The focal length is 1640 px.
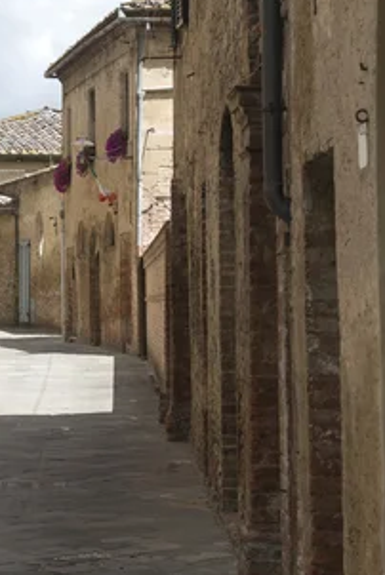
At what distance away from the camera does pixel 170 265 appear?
17409 millimetres

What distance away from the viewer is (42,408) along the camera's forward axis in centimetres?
2081

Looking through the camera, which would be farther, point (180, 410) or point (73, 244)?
point (73, 244)

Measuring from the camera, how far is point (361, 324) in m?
4.70

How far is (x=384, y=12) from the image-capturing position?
423 centimetres

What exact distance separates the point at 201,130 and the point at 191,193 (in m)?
1.58

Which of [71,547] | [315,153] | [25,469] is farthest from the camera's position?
[25,469]

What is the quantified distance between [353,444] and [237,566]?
4364 mm

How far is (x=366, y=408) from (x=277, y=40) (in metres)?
2.67

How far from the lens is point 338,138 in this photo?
16.9 ft

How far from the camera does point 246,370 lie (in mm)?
8629

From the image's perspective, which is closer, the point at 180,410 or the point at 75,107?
the point at 180,410

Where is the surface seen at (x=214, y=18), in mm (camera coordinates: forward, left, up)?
(11693, -157, 1930)

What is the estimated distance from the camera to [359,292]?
4709 millimetres

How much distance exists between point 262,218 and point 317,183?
2352 mm

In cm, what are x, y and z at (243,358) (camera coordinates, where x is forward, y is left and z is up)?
(888, -27, -38)

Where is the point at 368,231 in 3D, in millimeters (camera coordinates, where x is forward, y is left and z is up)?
(4479, -481, 153)

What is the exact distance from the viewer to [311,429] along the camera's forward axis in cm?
600

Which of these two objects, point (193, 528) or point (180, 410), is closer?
point (193, 528)

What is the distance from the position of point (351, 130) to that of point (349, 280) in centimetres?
45

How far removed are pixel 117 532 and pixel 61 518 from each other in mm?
772

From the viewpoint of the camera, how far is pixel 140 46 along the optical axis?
32.2 metres

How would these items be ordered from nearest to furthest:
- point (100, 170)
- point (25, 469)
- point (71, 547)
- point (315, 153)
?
point (315, 153) < point (71, 547) < point (25, 469) < point (100, 170)
